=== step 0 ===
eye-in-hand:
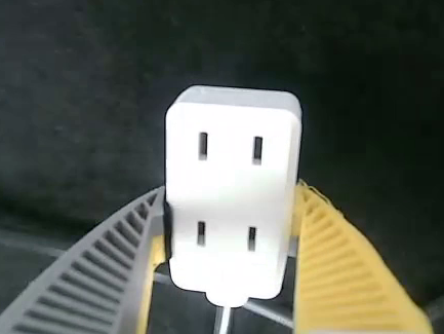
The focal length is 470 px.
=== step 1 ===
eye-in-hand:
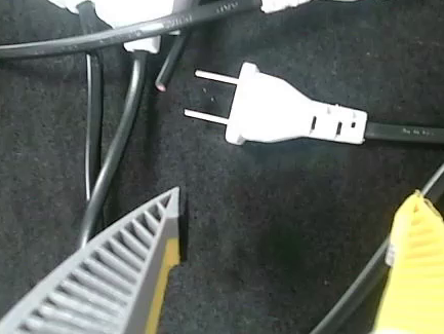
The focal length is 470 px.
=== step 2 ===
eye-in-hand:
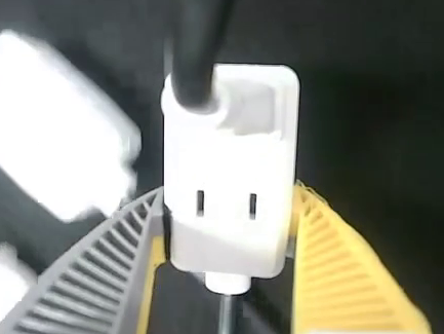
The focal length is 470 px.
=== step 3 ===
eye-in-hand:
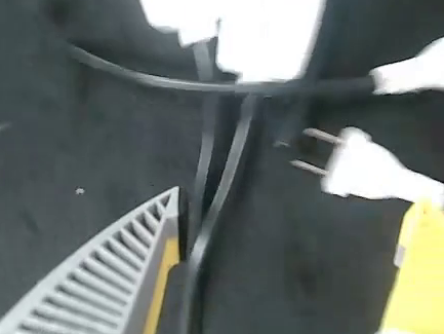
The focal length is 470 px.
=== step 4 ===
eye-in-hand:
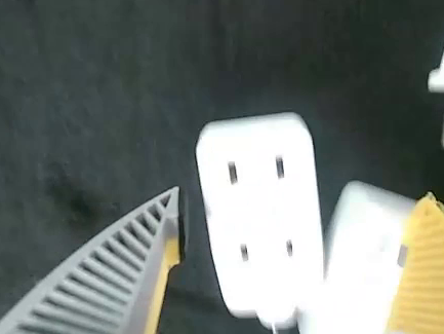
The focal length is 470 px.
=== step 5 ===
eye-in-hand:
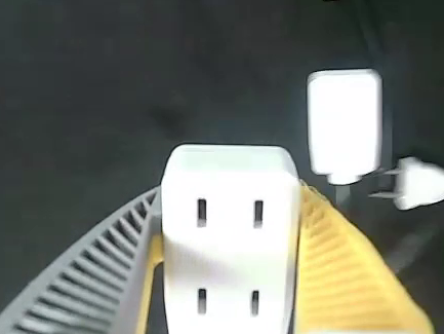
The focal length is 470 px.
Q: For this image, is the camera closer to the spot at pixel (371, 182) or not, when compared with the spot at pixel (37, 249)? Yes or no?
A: Yes.
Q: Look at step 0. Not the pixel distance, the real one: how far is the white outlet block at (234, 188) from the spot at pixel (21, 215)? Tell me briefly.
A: Best guess: 85 mm.
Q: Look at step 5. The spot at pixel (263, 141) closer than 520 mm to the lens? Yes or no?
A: Yes.
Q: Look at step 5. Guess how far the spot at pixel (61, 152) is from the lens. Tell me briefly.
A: About 282 mm from the camera.
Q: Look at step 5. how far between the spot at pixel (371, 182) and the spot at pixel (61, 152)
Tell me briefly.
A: That's roughly 180 mm.
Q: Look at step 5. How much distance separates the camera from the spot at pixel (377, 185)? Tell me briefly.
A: The camera is 251 mm from the spot at pixel (377, 185).
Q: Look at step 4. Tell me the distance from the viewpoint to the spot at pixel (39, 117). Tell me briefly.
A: 129 mm, roughly.
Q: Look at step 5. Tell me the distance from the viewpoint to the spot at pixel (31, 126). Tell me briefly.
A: Approximately 281 mm.
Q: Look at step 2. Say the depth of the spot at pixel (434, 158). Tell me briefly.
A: Its depth is about 123 mm.
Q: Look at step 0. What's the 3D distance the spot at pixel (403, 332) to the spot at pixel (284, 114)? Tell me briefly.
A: It comes to 47 mm.
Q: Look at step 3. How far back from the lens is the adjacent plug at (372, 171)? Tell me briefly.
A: Somewhere near 170 mm.
